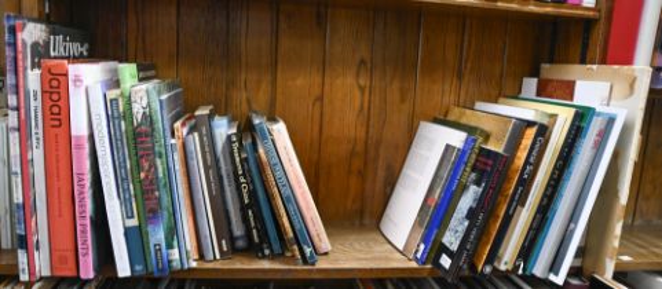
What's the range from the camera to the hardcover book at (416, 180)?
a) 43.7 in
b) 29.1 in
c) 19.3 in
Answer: a)
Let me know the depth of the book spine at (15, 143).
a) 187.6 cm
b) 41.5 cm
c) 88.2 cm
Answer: c)
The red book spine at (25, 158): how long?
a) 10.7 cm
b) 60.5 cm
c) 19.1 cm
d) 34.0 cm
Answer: d)
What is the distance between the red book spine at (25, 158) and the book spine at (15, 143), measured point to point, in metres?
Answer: 0.023 m
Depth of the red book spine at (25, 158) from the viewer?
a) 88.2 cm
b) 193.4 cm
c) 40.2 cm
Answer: a)
